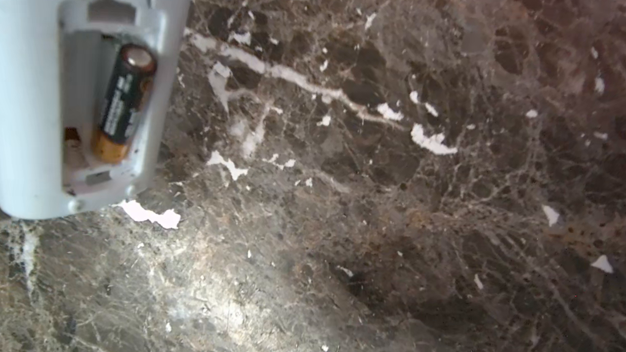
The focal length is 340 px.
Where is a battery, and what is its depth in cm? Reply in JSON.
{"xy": [134, 70], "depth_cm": 9.7}
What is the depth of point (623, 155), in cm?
14.2
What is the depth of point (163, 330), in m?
0.163
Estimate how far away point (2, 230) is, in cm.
17.2
